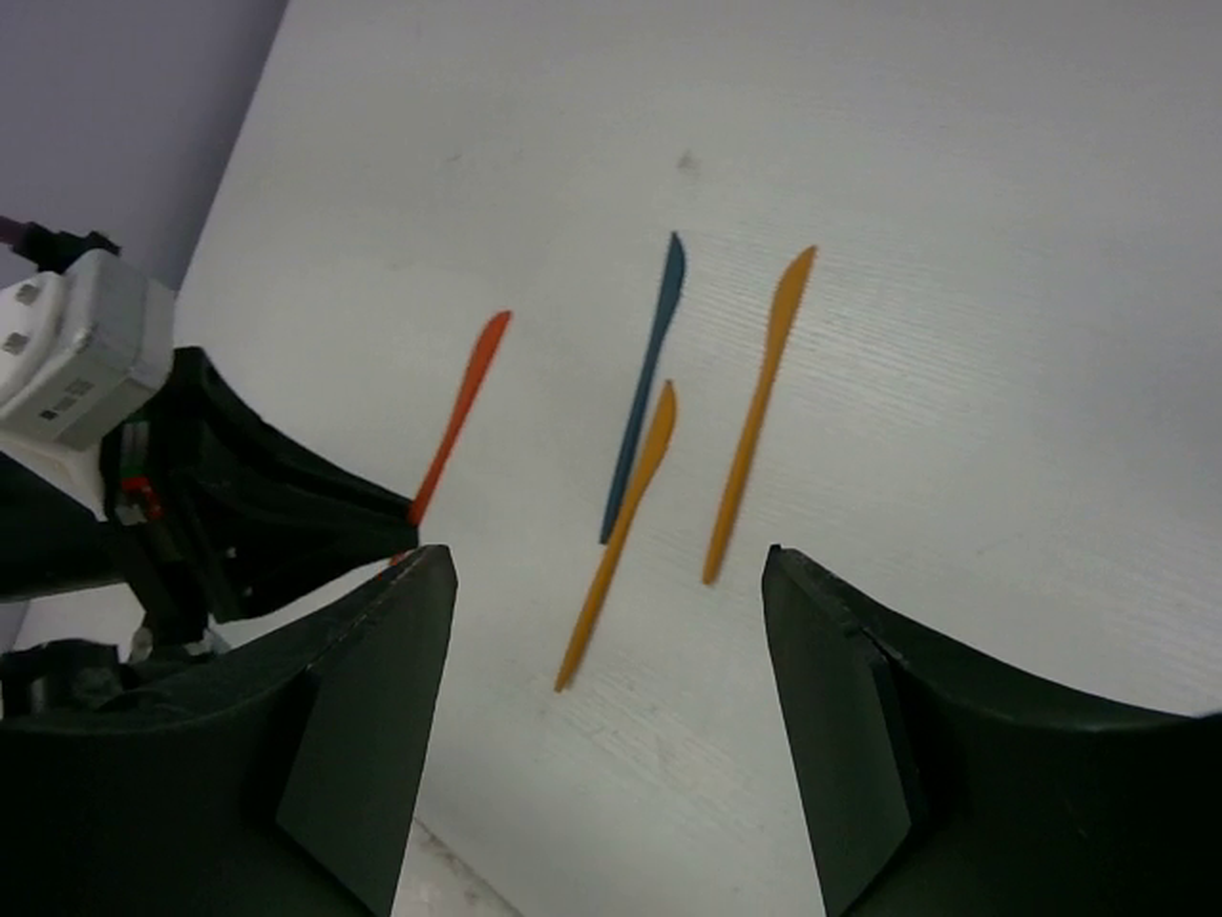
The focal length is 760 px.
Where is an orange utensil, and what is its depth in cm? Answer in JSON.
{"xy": [787, 297], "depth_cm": 40.3}
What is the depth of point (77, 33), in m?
0.62
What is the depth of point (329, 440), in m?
0.57
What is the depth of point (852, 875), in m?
0.09
